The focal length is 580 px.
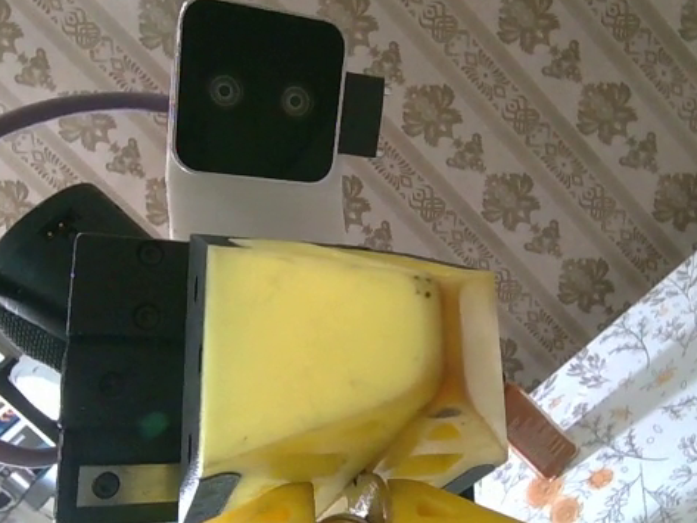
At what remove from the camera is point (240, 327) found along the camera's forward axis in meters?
0.08

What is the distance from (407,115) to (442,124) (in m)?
0.04

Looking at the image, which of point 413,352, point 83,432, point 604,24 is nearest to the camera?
point 413,352

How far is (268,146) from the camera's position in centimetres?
15.2

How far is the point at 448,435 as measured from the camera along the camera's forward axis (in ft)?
0.25

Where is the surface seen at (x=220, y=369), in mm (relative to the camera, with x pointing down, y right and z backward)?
(15, -18, -79)

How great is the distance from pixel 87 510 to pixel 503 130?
0.61 metres

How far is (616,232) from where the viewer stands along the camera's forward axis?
671 millimetres

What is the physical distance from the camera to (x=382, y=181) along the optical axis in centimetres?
66.5

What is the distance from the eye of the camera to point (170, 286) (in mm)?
134

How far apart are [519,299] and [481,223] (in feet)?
0.34

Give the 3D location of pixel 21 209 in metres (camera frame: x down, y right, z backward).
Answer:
(-0.061, -0.388, -0.680)

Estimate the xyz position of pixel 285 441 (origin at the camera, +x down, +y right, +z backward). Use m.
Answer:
(0.023, -0.008, -0.072)

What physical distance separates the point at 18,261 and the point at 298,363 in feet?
0.53

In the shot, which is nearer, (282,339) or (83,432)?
(282,339)

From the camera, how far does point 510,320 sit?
0.69m

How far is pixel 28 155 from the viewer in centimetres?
66.9

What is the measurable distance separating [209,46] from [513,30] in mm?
573

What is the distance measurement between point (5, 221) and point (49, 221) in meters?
0.57

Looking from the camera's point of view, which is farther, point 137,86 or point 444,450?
point 137,86

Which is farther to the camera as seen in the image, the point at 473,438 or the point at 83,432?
the point at 83,432

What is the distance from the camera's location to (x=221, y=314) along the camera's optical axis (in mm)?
81

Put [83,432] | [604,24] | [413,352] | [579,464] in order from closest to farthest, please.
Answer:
[413,352], [83,432], [579,464], [604,24]
